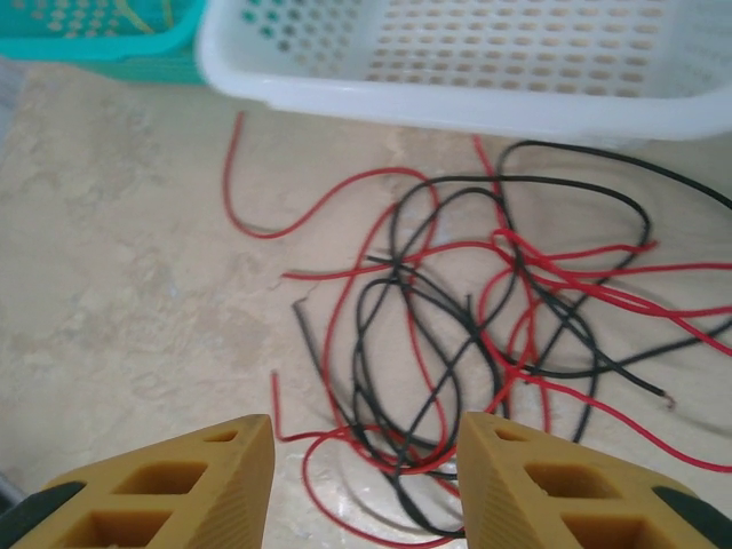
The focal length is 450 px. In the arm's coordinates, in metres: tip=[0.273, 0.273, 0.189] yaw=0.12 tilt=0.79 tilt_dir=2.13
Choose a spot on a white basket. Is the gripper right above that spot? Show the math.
White basket: pixel (606, 71)
Spot straight below the gripper: (492, 398)
Offset right in the image ≈ 0.074 m
Offset up in the image ≈ 0.177 m
Image right, in the arm's axes = (cos(yaw), sin(yaw)) = (cos(0.12), sin(0.12)) = (0.993, 0.120)
Image up, in the arm's axes = (-sin(yaw), cos(yaw)) = (-0.120, 0.993)
Move = offset right × image right + offset up × image up = 0.074 × (0.993, 0.120) + 0.177 × (-0.120, 0.993) = (0.052, 0.185) m
New position = tip + move = (0.273, 0.273) + (0.052, 0.185) = (0.325, 0.458) m
Distance to move = √(0.052² + 0.185²) = 0.192 m
Lined up (within 0.02 m)? 0.192 ≥ 0.02, so no
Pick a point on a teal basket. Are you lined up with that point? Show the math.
Teal basket: pixel (100, 40)
Spot straight below the gripper: (492, 398)
Offset right in the image ≈ -0.214 m
Offset up in the image ≈ 0.220 m
Image right, in the arm's axes = (cos(yaw), sin(yaw)) = (cos(0.12), sin(0.12)) = (0.993, 0.120)
Image up, in the arm's axes = (-sin(yaw), cos(yaw)) = (-0.120, 0.993)
Move = offset right × image right + offset up × image up = -0.214 × (0.993, 0.120) + 0.220 × (-0.120, 0.993) = (-0.239, 0.193) m
New position = tip + move = (0.273, 0.273) + (-0.239, 0.193) = (0.034, 0.466) m
Distance to move = √((-0.239)² + 0.193²) = 0.307 m
Lined up (within 0.02 m)? 0.307 ≥ 0.02, so no
